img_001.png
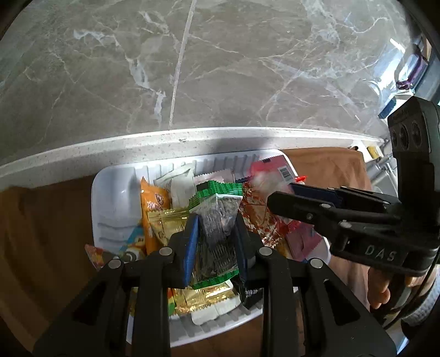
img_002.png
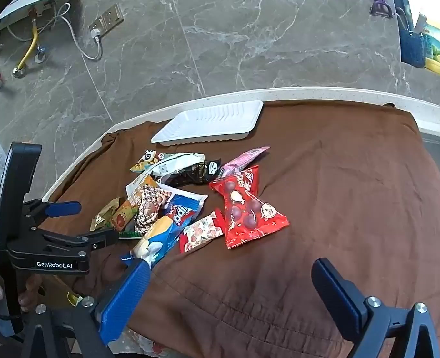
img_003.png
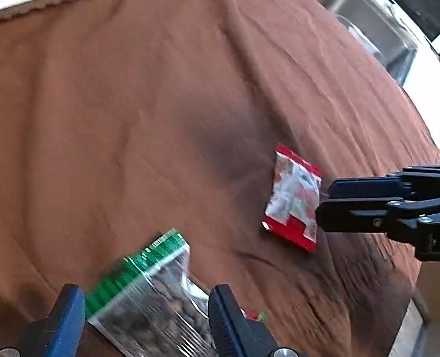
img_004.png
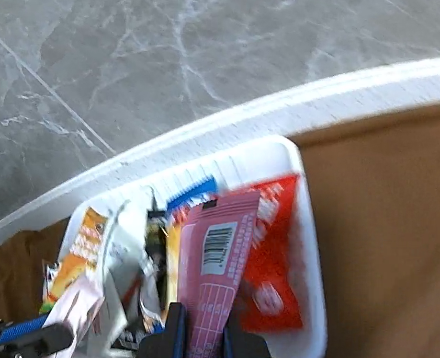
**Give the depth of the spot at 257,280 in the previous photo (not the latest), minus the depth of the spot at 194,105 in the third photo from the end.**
-15.9 inches.

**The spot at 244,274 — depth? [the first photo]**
2.6 inches.

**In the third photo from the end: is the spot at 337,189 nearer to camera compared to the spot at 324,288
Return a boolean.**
False

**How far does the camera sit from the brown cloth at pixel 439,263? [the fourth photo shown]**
6.1 inches.

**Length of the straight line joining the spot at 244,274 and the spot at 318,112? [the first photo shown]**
12.4 inches.

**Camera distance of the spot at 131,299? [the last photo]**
8.4 inches.

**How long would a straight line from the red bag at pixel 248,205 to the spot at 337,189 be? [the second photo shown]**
5.4 inches.

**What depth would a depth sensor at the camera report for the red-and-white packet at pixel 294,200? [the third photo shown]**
10.0 inches.

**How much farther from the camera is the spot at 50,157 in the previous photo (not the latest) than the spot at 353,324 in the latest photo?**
1.1 inches.

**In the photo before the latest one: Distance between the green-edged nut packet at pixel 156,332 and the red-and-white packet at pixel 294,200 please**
5.8 inches.

